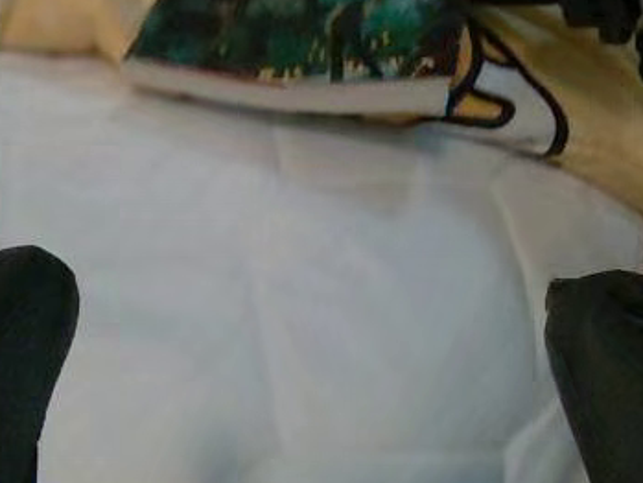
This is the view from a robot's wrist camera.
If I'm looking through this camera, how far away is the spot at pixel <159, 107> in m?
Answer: 0.332 m
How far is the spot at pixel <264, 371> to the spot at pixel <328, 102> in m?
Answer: 0.111 m
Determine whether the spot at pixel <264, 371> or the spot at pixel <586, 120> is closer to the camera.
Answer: the spot at pixel <264, 371>
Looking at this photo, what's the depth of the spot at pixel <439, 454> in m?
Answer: 0.271 m
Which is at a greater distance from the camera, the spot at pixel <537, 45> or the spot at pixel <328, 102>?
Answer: the spot at pixel <537, 45>
